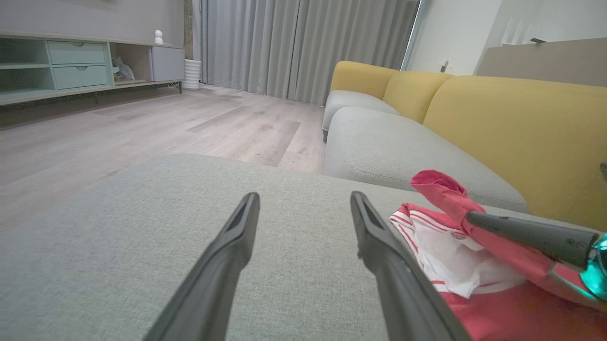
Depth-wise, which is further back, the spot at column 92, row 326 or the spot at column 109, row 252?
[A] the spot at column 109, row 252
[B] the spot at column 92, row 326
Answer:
A
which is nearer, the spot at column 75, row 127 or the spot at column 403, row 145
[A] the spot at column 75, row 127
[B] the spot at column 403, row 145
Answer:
B
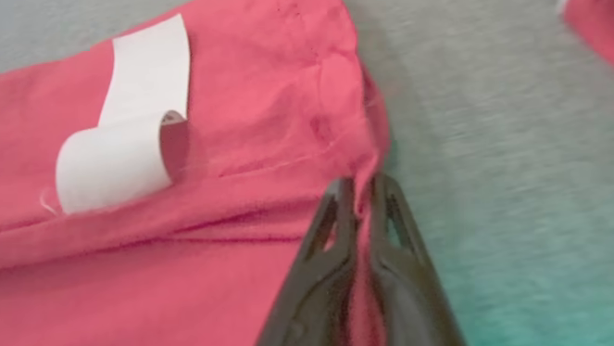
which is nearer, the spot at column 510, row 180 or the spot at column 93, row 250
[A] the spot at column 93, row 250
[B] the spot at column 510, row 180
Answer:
B
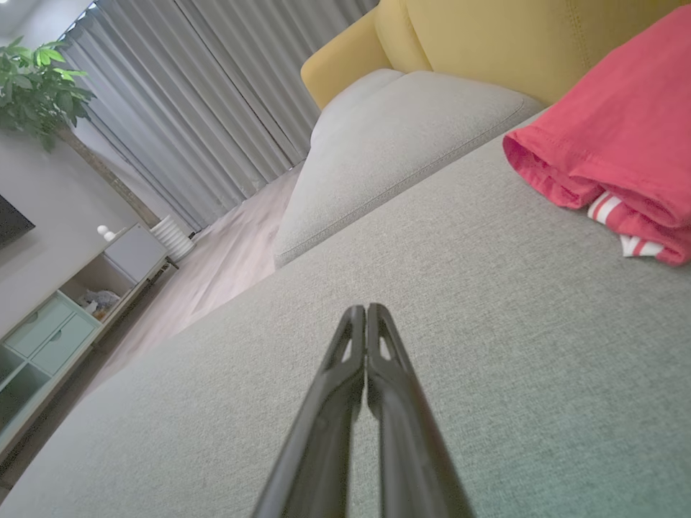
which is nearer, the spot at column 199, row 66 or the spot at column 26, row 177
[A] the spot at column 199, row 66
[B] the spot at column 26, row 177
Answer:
B
